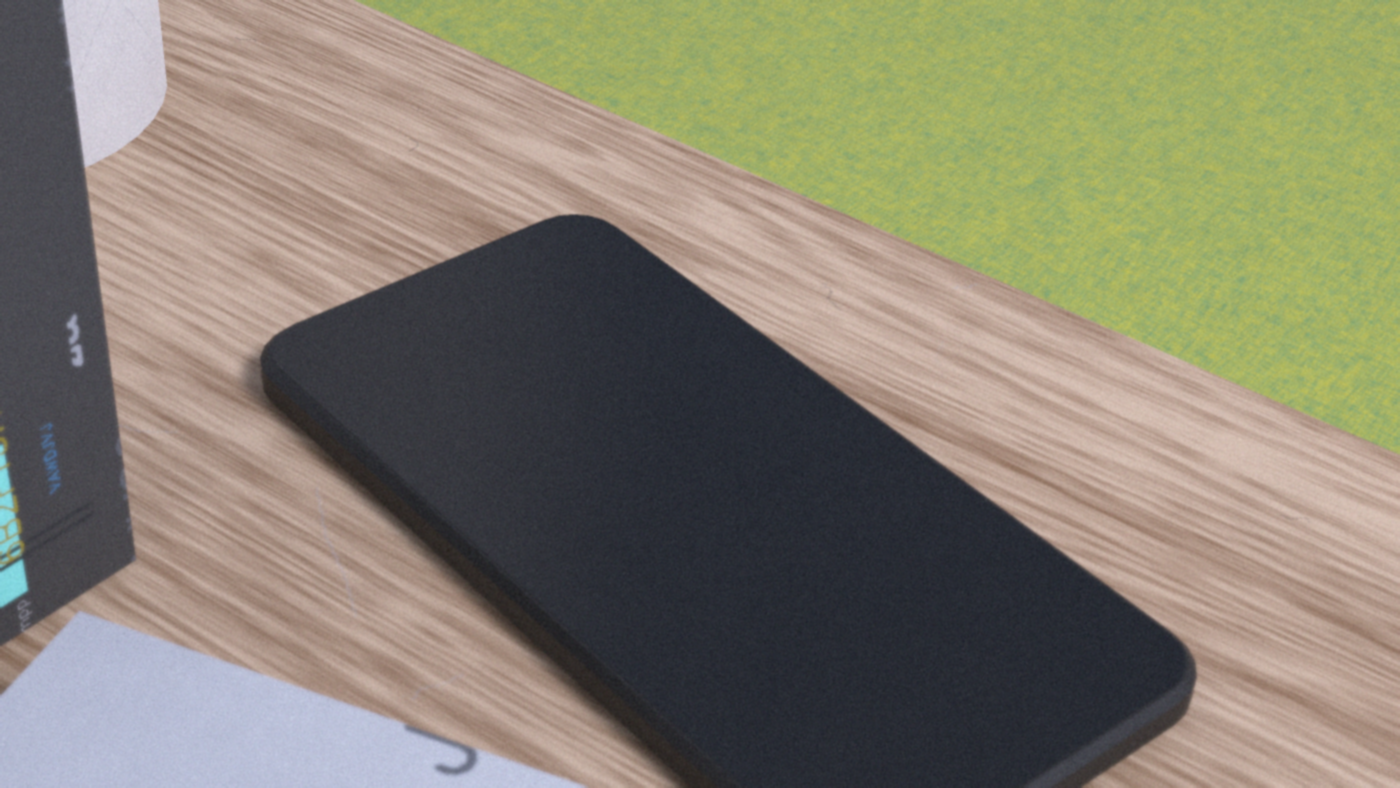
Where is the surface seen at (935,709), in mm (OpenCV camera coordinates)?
(35, 47, 366)

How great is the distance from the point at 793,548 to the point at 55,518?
0.377ft

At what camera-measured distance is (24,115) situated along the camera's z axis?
33.6 centimetres

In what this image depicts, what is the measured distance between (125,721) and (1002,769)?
124 mm

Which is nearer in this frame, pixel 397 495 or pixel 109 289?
pixel 397 495

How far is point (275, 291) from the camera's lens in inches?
17.94

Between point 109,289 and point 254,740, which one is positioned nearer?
point 254,740

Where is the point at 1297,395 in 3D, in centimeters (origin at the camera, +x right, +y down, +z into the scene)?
(48.6, 0.1, 199.8)

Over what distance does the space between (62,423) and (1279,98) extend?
2.124m

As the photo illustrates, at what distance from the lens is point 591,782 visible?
1.190ft

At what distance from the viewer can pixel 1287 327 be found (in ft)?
6.797

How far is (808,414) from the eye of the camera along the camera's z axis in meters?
0.420

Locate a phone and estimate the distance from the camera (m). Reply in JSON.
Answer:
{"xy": [720, 529], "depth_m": 0.396}

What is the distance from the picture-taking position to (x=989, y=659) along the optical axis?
0.375 meters

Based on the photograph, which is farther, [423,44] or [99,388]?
[423,44]

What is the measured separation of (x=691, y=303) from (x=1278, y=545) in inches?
4.40

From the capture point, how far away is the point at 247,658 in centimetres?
38.0

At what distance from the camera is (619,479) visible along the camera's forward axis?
405 mm
